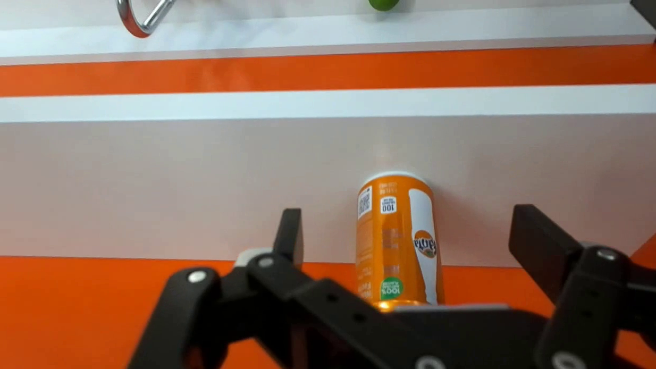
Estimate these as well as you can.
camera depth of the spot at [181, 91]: 25 in
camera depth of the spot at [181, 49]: 27 in
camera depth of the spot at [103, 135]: 11 in
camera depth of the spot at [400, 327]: 3 in
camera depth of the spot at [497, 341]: 3 in
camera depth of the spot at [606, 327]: 3 in
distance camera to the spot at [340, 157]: 11 in
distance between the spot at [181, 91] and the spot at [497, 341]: 25 in
